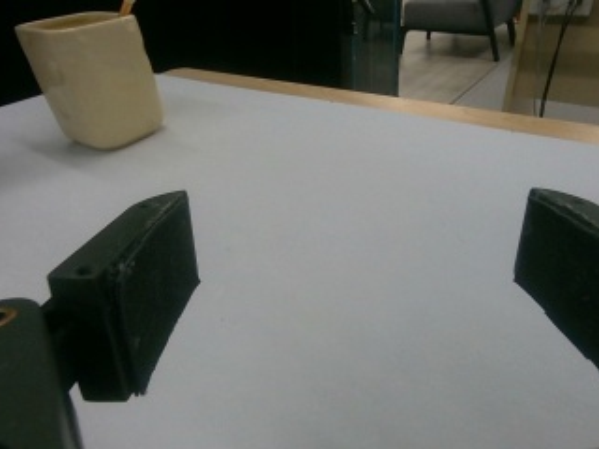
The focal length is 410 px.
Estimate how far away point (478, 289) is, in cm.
21.7
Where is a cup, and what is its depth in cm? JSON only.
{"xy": [94, 81], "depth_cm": 35.9}
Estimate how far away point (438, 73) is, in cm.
293.0
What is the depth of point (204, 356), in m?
0.195
